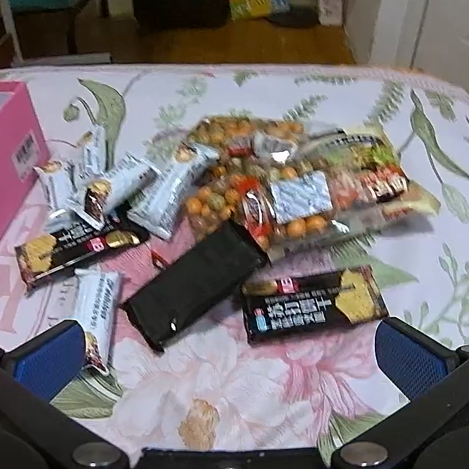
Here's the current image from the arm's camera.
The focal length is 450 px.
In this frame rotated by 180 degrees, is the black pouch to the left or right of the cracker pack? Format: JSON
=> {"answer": "right"}
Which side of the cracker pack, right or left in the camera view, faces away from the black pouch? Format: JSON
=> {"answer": "right"}
